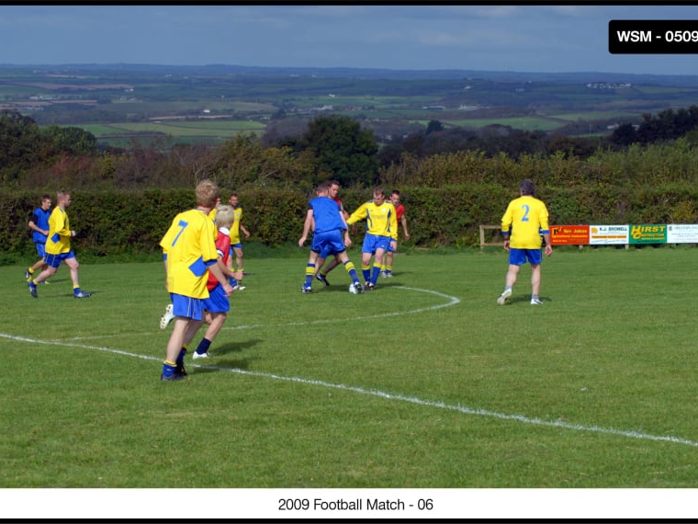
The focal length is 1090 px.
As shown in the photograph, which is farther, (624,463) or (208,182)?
(208,182)

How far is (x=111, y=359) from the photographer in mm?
12939

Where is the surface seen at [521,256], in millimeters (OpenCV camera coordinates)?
(2847, -84, 17983)

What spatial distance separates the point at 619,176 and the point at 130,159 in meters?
26.6

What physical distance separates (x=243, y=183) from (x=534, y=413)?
4740 centimetres

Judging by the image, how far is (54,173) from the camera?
56.2 m

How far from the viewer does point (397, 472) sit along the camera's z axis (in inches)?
299

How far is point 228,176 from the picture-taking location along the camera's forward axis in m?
55.9

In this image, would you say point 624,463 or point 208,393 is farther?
point 208,393

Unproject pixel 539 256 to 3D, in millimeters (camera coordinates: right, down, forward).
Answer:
(3135, -98, 17888)

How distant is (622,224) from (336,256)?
21.1 meters

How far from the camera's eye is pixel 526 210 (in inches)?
699

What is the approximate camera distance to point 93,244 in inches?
1456

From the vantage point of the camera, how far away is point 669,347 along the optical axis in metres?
13.3

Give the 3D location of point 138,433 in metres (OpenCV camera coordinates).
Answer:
(-1.72, 1.40, 8.89)

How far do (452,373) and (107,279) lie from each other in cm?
1730

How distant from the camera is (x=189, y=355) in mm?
13246

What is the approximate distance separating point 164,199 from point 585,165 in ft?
74.5

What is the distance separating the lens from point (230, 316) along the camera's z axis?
57.5 ft

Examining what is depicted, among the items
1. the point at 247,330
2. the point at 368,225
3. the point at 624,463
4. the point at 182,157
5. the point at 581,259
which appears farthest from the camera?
the point at 182,157

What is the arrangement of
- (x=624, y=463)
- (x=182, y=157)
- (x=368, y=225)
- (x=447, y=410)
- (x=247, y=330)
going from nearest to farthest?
(x=624, y=463) < (x=447, y=410) < (x=247, y=330) < (x=368, y=225) < (x=182, y=157)

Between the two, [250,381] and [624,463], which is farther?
[250,381]

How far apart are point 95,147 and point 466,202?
4070cm
